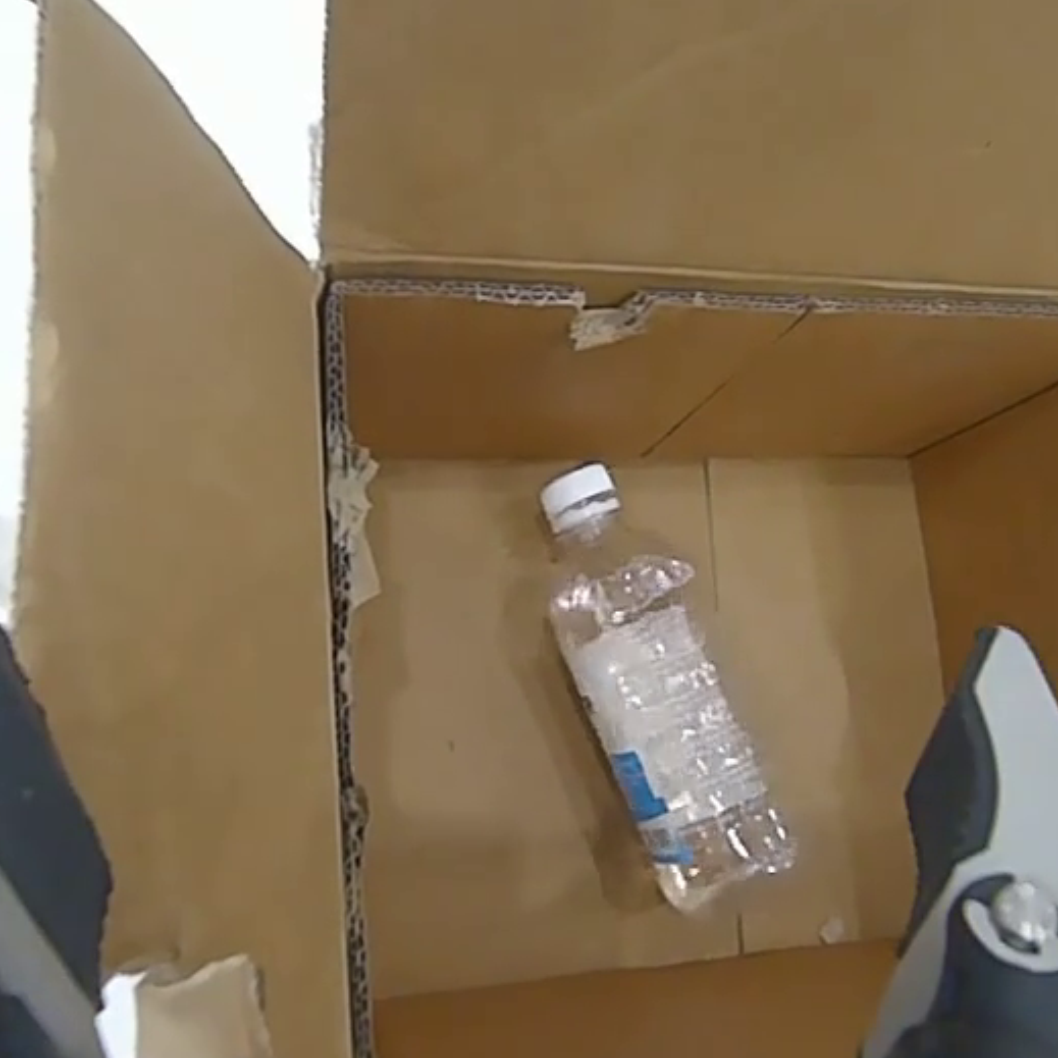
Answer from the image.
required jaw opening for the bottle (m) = 0.056
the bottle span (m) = 0.180
